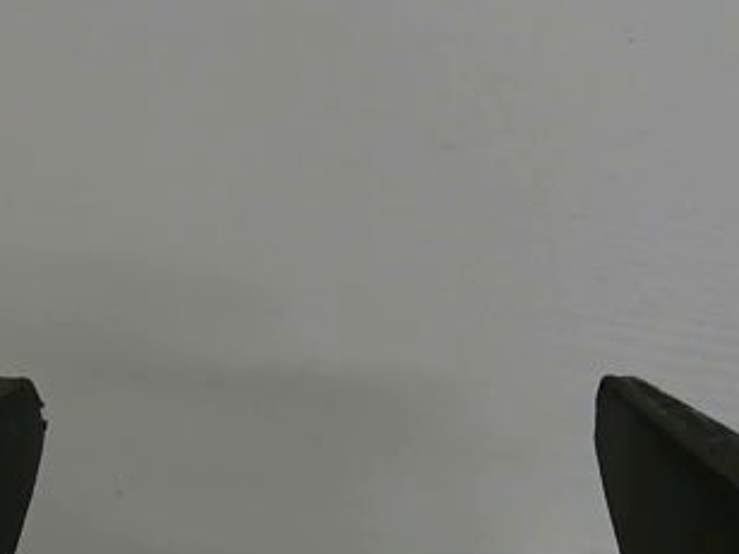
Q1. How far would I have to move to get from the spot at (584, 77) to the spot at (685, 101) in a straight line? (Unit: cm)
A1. 3.2

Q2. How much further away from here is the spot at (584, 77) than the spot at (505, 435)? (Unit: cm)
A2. 6.9

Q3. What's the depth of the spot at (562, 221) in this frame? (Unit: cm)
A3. 26.9

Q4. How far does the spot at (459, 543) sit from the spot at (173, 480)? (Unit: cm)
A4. 6.9

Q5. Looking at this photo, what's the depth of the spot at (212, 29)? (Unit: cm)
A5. 30.8

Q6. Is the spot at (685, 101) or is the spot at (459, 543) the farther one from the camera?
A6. spot at (685, 101)

